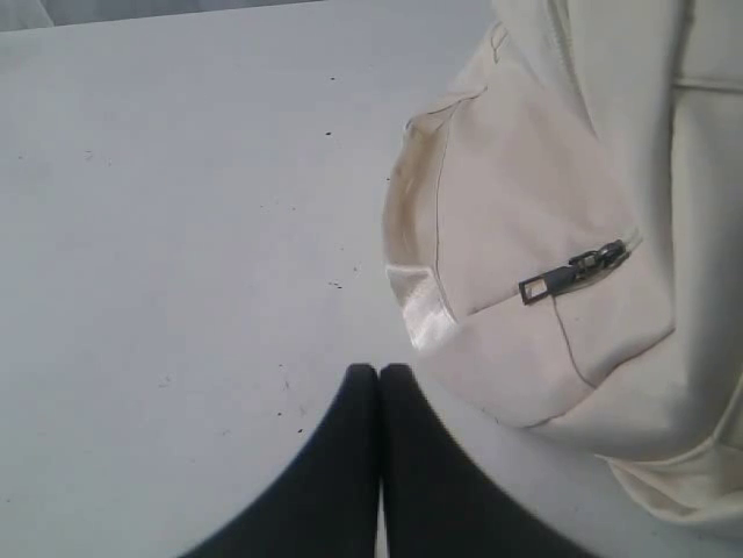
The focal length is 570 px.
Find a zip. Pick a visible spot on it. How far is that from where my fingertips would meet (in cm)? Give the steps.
Where the fingertips would meet: pixel (377, 405), depth ≈ 12.0 cm
Zip: pixel (594, 264), depth ≈ 20.6 cm
Forward = object depth - fingertip depth = 20.6 - 12.0 = 8.6 cm
Right of the fingertips ≈ 7.9 cm
Down from the fingertips ≈ -2.8 cm
Straight-line distance = sqrt(forward^2 + right^2 + down^2) = sqrt(8.6^2 + 7.9^2 + (-2.8)^2) = 12.0 cm
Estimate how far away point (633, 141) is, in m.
0.15
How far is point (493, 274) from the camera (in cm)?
23.5
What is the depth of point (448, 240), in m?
0.27
